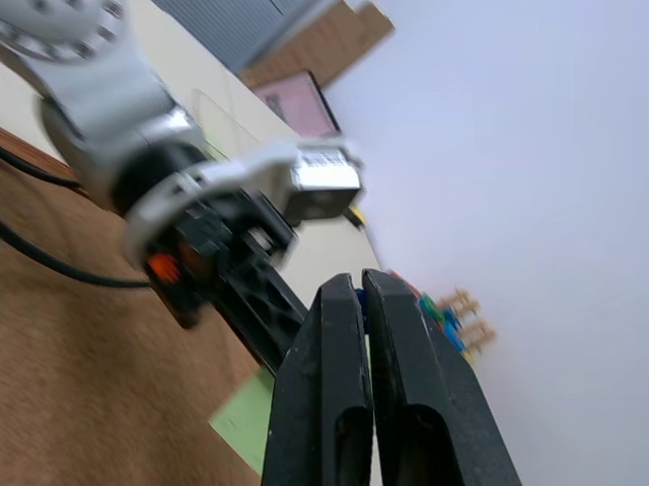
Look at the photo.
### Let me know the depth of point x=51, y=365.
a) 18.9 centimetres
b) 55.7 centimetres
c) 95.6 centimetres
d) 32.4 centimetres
a) 18.9 centimetres

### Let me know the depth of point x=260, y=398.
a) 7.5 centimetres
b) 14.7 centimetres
b) 14.7 centimetres

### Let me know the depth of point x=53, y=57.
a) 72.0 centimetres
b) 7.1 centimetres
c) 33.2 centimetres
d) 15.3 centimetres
d) 15.3 centimetres

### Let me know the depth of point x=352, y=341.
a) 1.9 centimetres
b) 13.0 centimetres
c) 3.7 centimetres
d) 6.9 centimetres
d) 6.9 centimetres

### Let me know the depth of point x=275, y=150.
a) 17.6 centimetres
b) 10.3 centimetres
a) 17.6 centimetres

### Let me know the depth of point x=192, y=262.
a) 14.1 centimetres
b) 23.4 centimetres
a) 14.1 centimetres

